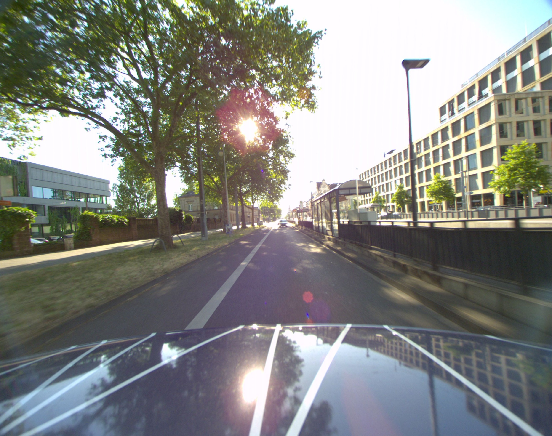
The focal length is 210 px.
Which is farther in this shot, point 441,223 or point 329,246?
point 441,223

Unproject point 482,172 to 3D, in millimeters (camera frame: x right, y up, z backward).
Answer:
(36315, 7875, -36075)

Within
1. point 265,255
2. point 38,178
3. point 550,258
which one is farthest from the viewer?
point 38,178

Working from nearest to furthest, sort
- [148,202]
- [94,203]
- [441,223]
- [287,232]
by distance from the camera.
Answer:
[441,223], [287,232], [148,202], [94,203]

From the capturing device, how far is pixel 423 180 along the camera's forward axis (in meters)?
51.1

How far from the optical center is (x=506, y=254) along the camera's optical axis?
2.60 metres

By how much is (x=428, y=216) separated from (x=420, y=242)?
84.4ft

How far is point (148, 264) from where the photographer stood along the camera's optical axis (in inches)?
323

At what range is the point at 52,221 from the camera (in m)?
45.9

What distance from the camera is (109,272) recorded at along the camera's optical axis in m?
7.18

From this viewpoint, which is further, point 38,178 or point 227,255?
point 38,178

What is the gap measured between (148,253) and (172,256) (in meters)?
2.10

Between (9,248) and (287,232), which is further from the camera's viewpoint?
(287,232)

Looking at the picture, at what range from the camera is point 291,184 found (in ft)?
87.9

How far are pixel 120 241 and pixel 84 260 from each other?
34.3 ft

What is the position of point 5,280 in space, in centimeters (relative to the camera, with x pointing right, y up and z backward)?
(-911, -210, -714)

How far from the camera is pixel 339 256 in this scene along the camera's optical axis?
8.29 meters

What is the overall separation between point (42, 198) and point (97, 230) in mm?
43531

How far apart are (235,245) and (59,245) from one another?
40.3 feet

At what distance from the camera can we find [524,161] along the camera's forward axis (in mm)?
24191

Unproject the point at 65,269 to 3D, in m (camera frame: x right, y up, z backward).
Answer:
(-8.24, -2.04, -8.29)

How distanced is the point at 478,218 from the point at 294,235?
54.8ft

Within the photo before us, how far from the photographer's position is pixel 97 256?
39.3 ft
